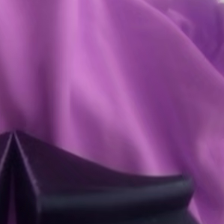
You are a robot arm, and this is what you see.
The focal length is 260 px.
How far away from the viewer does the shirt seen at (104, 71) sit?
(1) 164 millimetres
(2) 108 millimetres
(2)
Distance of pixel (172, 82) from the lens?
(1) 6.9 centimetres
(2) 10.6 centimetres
(2)
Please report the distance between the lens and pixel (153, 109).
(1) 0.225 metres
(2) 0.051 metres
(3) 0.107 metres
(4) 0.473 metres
(3)
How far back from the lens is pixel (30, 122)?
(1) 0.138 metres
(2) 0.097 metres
(2)
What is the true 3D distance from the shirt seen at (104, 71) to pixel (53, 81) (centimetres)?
2.3 centimetres.
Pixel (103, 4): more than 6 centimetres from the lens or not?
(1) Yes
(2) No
(1)
